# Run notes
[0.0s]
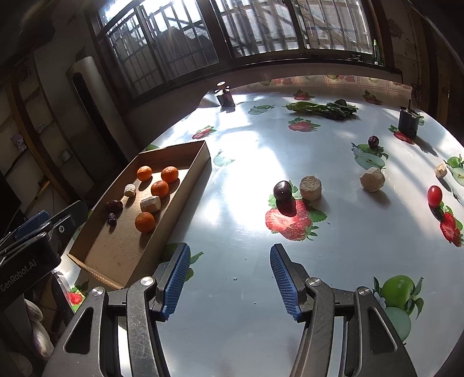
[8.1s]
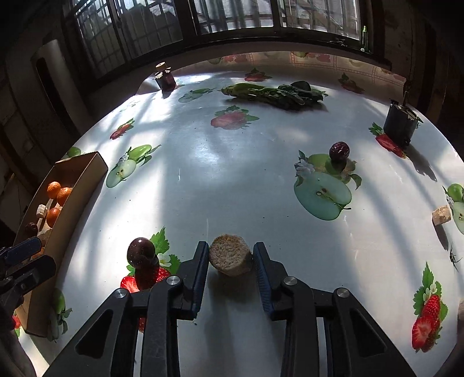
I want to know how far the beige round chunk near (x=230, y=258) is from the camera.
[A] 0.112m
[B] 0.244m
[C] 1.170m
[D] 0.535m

[A]

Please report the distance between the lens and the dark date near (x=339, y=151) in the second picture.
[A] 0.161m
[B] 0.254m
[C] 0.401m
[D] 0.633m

[A]

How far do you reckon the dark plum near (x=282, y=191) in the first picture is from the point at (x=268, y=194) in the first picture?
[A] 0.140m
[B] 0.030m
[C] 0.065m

[B]

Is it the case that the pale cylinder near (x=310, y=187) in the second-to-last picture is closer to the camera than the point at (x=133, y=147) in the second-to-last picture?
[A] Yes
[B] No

[A]

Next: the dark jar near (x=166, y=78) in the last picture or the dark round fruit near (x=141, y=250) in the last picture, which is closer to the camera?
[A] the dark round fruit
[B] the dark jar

[A]

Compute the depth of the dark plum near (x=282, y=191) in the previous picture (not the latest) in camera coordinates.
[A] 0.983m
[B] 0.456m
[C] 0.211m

[C]

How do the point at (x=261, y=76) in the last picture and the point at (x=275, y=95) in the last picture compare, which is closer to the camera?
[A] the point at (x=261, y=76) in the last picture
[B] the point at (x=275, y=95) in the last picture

[B]

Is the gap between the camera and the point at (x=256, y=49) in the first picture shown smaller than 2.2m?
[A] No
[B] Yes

[B]

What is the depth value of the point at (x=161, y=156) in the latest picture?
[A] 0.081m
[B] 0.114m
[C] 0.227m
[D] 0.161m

[C]

